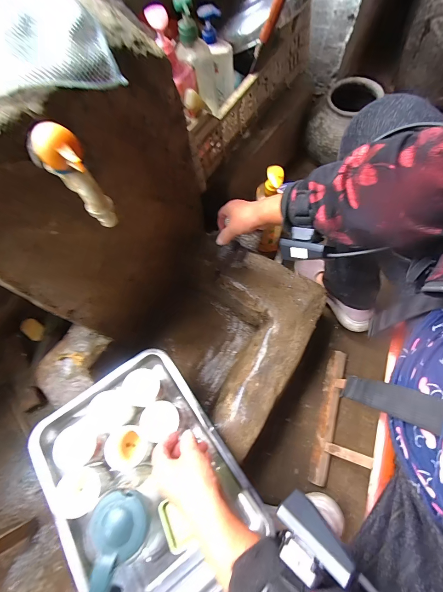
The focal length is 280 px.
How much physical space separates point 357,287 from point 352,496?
1.486 ft

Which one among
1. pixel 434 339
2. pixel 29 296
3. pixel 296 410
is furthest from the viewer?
pixel 296 410

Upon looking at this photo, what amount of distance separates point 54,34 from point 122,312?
0.423m

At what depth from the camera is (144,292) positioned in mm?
613

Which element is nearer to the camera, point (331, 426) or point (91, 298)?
point (91, 298)

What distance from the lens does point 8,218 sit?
30.6cm

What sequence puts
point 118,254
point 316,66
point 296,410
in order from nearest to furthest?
point 118,254
point 296,410
point 316,66

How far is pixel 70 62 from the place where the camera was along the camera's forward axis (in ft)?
0.932

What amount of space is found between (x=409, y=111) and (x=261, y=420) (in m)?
0.530

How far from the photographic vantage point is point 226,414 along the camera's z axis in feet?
1.822

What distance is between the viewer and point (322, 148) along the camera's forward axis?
0.807 meters

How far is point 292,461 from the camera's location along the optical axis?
641 millimetres

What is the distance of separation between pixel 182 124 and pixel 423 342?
0.438 m

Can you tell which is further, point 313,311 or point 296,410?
point 296,410

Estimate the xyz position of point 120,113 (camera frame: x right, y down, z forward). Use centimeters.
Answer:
(-12.2, -21.8, 33.8)

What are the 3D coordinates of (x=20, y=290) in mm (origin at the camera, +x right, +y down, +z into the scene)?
(-268, -8, 377)

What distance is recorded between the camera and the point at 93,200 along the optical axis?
0.269 metres

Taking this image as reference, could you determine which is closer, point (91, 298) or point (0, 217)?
point (0, 217)

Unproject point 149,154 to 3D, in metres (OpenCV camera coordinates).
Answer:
(-0.106, -0.206, 0.413)

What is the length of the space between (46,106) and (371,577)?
0.541m

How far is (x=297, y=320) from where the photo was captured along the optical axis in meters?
0.596

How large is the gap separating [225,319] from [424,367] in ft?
1.652

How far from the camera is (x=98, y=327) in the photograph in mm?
545
